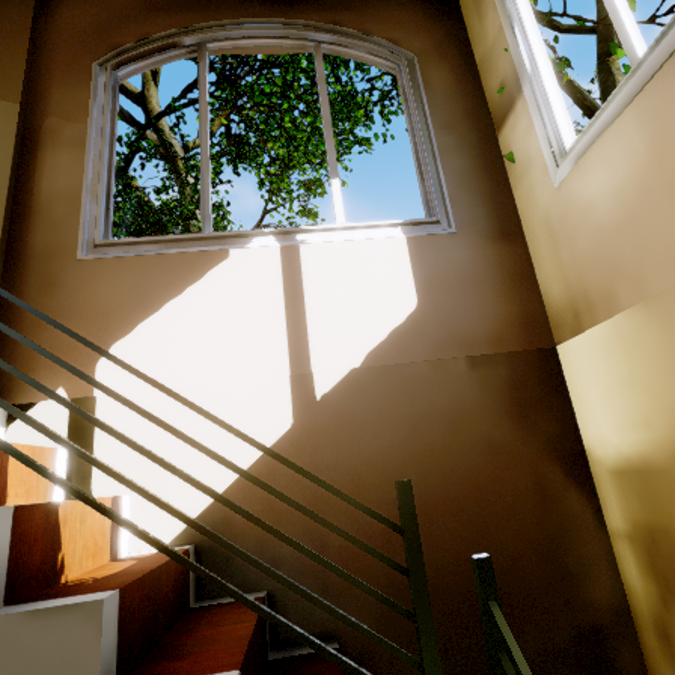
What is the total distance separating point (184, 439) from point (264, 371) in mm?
1035

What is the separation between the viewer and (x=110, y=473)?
1.31 meters

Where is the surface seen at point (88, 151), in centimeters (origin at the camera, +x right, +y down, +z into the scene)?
(-138, -104, 263)

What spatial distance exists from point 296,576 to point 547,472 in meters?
1.24

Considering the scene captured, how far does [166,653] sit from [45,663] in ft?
1.30

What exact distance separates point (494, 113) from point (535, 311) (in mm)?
1277

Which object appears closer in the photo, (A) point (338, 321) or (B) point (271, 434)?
(B) point (271, 434)

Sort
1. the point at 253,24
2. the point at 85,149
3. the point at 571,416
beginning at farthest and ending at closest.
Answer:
the point at 253,24, the point at 85,149, the point at 571,416

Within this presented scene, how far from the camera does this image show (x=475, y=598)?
217 cm

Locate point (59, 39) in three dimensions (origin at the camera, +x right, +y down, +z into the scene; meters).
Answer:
(-1.70, -1.83, 2.84)

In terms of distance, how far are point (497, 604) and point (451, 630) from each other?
3.81 feet

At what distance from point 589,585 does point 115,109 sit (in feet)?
11.4

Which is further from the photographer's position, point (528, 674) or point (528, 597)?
point (528, 597)

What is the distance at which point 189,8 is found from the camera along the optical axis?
9.74 ft

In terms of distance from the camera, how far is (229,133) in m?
17.9

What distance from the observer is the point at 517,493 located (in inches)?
90.2

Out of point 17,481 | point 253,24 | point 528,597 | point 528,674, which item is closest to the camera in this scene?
point 528,674

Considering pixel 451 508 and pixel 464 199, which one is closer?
pixel 451 508

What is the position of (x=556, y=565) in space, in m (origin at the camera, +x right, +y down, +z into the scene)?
(0.98, 1.00, 2.22)

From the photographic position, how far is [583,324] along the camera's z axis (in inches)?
87.9

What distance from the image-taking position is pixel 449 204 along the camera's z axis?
2.68 m

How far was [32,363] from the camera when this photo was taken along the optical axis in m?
2.32

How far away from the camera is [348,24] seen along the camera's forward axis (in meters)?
3.02
